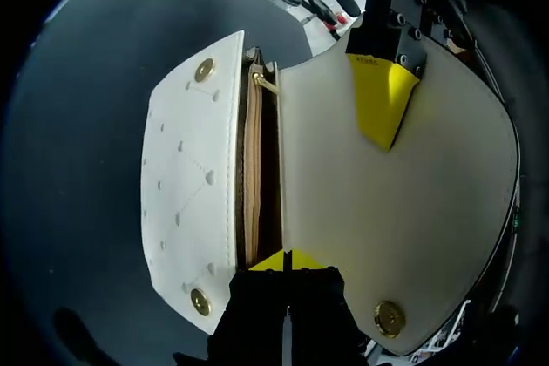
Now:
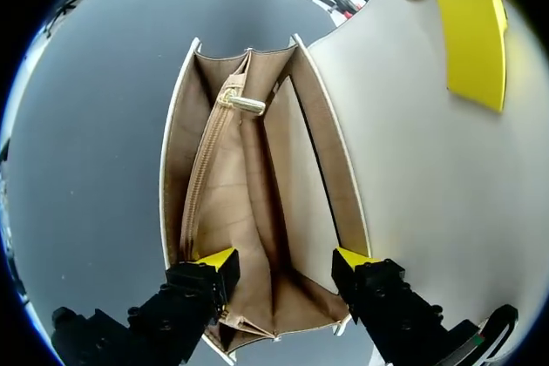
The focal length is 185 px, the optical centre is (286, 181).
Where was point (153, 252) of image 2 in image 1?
[133, 245]
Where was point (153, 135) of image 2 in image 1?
[134, 145]
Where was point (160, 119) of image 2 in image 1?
[140, 131]
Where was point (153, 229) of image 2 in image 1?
[133, 226]
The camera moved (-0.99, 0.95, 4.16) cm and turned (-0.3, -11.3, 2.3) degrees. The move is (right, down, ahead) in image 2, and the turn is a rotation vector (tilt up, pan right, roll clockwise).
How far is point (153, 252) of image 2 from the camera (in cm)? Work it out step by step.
Match in image 1: (133, 245)
Lens distortion: too large to triangulate
Depth ~ 13.3 cm
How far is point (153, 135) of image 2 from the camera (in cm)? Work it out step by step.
Match in image 1: (134, 145)
Lens distortion: too large to triangulate
Depth ~ 14.5 cm
